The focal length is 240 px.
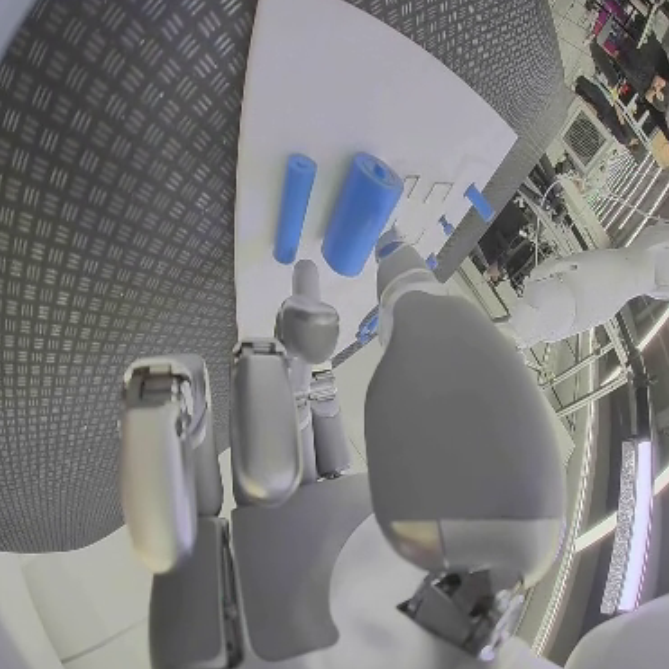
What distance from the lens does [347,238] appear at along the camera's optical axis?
0.473ft

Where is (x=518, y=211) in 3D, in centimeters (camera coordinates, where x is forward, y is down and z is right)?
(132.6, -70.5, 129.2)

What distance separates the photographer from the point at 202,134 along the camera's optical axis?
75 millimetres

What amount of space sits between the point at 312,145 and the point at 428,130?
0.099m

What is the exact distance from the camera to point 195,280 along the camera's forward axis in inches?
4.94

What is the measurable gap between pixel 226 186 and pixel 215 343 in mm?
108

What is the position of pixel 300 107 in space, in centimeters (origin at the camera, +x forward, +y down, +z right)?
(9.0, -8.1, -1.7)

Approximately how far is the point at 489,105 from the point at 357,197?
0.590 feet

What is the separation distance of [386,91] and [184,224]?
0.386ft

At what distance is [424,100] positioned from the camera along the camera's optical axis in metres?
0.122

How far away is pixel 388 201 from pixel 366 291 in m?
0.187

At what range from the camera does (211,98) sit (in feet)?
0.221

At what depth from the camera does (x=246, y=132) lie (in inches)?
3.35

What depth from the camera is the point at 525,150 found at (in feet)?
1.044

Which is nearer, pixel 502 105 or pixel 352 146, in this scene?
pixel 352 146

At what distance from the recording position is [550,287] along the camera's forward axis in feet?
0.950

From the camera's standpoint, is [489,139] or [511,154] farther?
[511,154]

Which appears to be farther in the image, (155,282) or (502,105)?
(502,105)

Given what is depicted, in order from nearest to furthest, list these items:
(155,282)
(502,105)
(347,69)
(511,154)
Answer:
1. (347,69)
2. (155,282)
3. (502,105)
4. (511,154)

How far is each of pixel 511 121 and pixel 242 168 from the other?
1.067ft

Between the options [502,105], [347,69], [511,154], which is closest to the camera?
[347,69]

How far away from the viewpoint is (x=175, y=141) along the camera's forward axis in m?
0.070

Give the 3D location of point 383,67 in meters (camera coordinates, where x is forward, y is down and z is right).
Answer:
(0.093, -0.109, 0.022)
